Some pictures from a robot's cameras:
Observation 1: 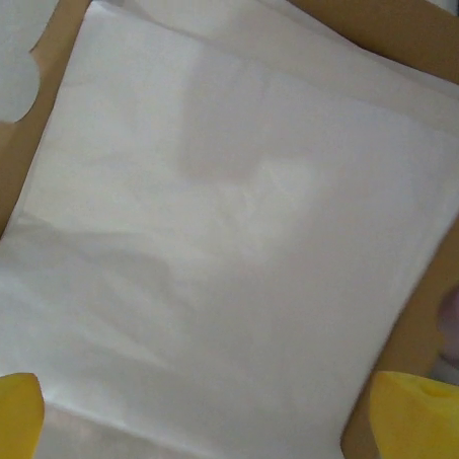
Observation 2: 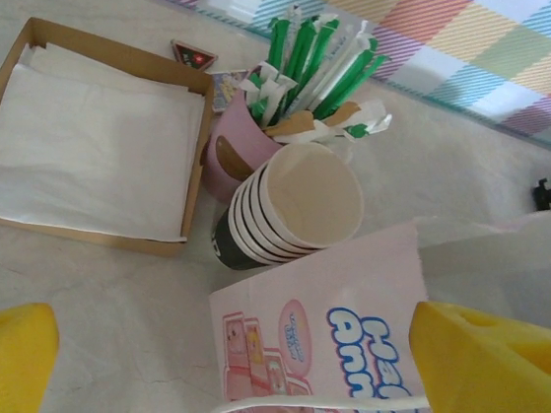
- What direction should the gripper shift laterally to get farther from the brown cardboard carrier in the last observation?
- Right.
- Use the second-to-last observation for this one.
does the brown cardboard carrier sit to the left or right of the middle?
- Right.
